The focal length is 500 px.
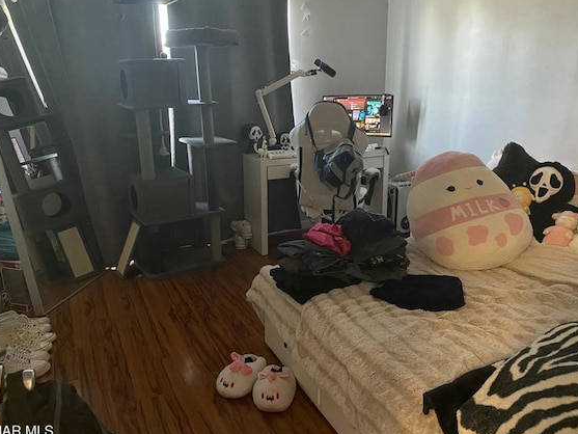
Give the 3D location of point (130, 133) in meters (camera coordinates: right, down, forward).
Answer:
(-1.00, -0.53, 3.17)

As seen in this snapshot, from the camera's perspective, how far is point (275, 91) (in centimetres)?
365

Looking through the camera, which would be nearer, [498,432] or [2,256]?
[498,432]

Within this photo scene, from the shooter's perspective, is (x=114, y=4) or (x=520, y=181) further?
(x=114, y=4)

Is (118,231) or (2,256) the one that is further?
(118,231)

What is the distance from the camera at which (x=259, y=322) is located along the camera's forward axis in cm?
259

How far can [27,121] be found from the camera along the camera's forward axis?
2.67 metres

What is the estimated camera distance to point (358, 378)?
5.01ft

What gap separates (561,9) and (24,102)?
2.89 metres

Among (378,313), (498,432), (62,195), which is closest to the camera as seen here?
(498,432)

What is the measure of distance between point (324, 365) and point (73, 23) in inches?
98.5

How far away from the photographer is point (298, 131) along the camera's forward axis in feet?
10.3

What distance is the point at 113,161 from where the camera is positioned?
325 cm

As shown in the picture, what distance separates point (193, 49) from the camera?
3.36m

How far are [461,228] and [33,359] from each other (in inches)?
76.1

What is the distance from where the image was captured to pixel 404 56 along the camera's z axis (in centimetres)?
388

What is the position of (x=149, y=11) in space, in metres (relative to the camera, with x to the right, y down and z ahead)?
(-0.83, -1.22, 2.99)

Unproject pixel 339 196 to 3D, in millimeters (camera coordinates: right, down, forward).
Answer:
(317, -126, 3104)

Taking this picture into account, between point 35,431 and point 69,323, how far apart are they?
5.35 feet

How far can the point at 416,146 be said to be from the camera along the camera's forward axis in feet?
12.7

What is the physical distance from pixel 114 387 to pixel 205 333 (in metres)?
0.52

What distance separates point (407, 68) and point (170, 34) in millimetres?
1850

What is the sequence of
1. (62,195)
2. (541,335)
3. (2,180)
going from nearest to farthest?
(541,335) < (2,180) < (62,195)
